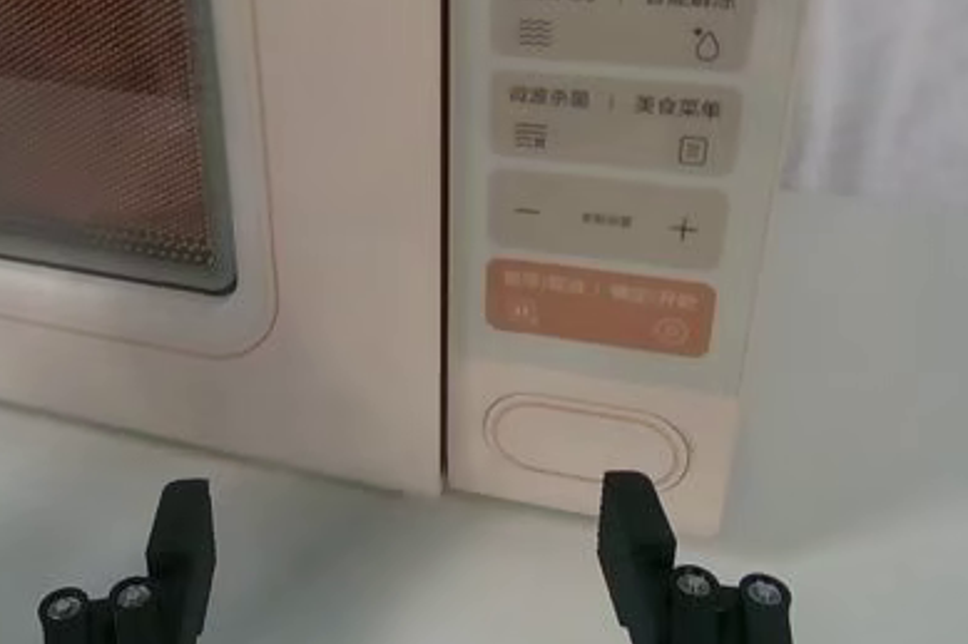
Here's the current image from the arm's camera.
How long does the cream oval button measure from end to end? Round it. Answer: Roughly 2 inches.
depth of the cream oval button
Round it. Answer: Estimated at 11 inches.
